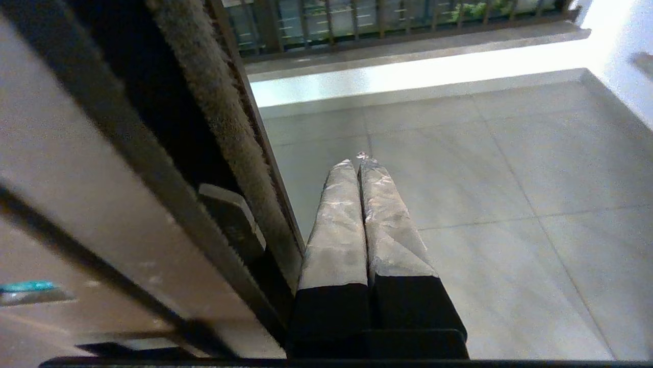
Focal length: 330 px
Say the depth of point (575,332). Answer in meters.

1.09m or so.

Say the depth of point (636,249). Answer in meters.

1.22m or so.

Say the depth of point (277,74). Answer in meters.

2.02m or so.

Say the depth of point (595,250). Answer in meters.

1.25m or so.

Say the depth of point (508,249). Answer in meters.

1.30m or so.

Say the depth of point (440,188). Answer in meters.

1.52m or so.

